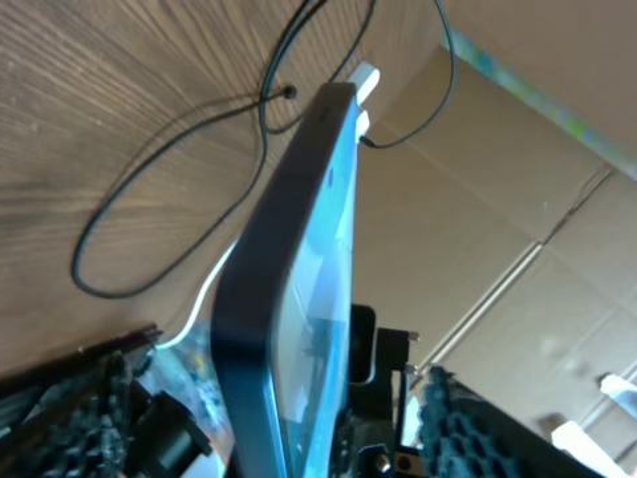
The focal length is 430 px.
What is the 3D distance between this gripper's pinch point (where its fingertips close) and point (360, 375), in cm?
14.0

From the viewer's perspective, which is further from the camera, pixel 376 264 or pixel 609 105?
pixel 376 264

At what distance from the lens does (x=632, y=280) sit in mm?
945

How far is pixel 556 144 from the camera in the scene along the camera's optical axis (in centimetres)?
96.4

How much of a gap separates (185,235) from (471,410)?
44.9 cm

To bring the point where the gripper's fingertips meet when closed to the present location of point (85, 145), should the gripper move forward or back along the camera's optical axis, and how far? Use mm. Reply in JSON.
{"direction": "forward", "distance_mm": 158}

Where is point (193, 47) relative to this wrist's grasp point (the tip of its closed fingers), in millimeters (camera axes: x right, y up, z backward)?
(-73, 160, -183)

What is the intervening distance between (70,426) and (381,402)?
176 mm

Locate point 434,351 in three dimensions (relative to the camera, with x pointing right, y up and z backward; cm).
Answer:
(25.7, -25.1, -98.7)

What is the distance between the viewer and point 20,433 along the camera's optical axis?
0.198ft

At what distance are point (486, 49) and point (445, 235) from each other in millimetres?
390

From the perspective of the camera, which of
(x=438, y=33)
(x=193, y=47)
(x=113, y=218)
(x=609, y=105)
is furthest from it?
(x=438, y=33)

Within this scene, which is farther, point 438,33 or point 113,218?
point 438,33

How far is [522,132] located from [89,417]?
3.447ft

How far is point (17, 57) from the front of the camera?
0.589 ft

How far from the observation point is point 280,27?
1.159 feet

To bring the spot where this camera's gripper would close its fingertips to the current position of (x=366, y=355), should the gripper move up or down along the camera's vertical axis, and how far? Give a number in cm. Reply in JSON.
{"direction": "down", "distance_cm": 2.7}

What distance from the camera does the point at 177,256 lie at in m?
0.517

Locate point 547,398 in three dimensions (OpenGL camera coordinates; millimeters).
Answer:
(488, -343, -960)

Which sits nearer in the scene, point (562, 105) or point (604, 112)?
point (604, 112)

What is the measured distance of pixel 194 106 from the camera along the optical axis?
32.6 centimetres

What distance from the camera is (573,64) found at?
30.37 inches

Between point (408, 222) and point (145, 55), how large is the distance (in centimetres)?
81.1

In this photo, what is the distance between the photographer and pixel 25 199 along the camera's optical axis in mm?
239

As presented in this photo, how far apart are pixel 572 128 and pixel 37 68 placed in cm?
101.2

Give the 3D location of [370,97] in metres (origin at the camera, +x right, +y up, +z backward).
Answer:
(0.092, 0.251, -0.778)

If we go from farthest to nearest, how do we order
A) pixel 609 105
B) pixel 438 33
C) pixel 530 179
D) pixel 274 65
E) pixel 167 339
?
1. pixel 530 179
2. pixel 438 33
3. pixel 609 105
4. pixel 167 339
5. pixel 274 65
